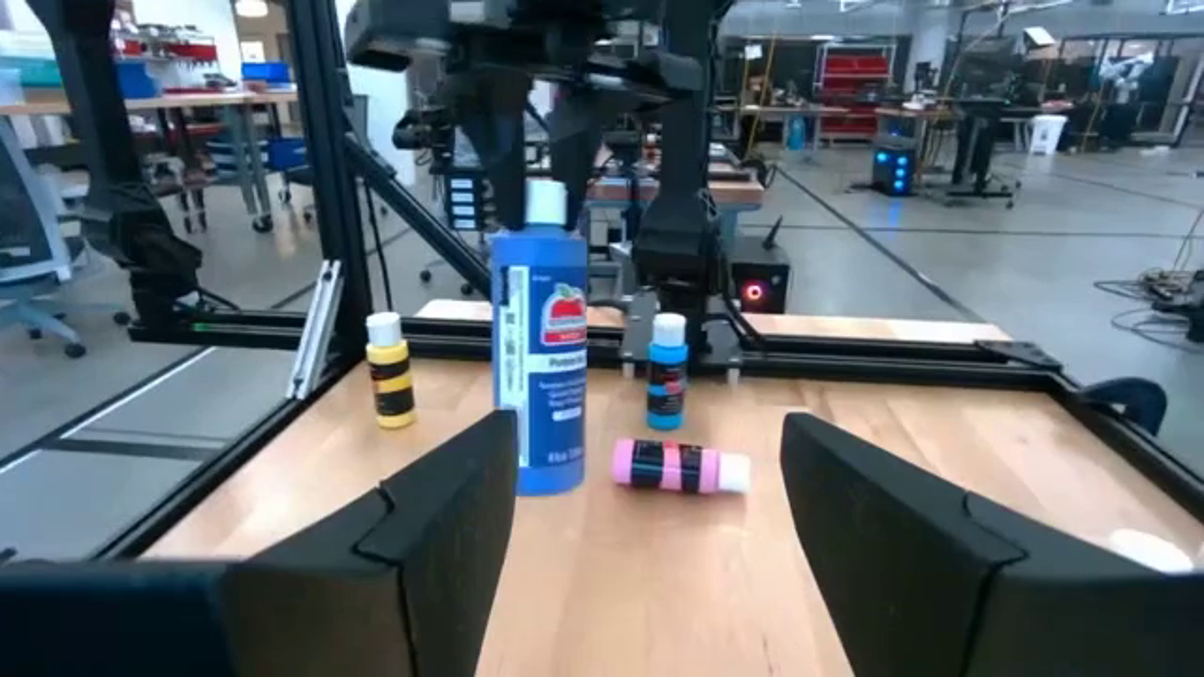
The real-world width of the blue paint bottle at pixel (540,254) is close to 47 mm.
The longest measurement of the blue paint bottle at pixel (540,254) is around 160 mm.
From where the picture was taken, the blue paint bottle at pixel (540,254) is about 299 mm away.
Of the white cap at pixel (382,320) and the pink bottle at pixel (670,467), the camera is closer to the pink bottle.
